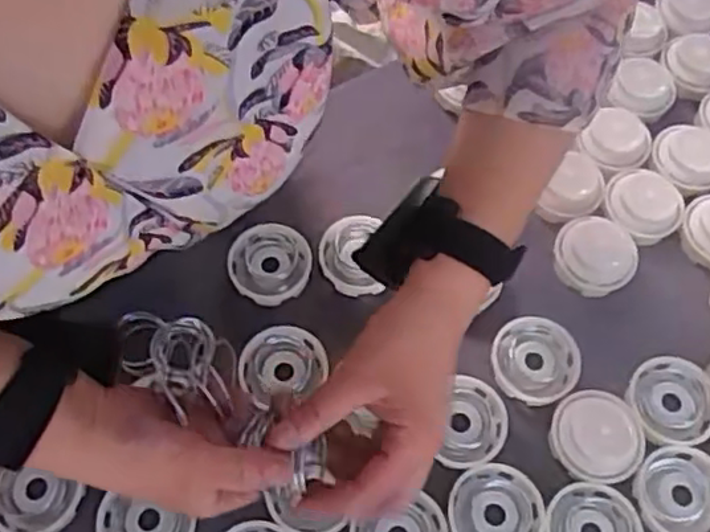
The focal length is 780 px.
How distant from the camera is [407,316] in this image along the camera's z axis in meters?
0.392

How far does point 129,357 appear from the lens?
0.533 m

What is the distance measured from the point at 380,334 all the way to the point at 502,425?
190 mm

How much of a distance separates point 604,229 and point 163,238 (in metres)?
0.353

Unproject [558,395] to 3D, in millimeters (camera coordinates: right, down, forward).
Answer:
(143, 90, 555)

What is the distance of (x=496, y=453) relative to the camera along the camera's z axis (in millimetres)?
534

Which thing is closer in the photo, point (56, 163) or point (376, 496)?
point (56, 163)

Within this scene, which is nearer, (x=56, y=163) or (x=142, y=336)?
(x=56, y=163)

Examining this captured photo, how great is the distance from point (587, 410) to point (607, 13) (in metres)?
0.265

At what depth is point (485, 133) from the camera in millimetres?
410

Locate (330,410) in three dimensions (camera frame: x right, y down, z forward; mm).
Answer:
(-12, 70, 382)

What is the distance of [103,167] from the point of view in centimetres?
30.3

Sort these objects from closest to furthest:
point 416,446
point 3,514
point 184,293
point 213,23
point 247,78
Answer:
point 213,23 → point 247,78 → point 416,446 → point 3,514 → point 184,293

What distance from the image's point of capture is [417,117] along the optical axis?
70.4 centimetres

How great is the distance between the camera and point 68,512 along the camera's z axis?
1.648 feet

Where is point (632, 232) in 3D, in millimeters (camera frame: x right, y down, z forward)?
(212, -26, 596)

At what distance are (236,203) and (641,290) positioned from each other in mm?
353

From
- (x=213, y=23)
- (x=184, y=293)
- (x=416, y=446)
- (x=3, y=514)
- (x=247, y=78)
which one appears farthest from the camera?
(x=184, y=293)

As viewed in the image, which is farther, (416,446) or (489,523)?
(489,523)

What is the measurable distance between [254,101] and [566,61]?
6.62 inches

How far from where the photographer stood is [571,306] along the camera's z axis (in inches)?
22.94

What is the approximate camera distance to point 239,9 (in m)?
0.287

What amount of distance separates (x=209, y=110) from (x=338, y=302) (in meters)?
0.295
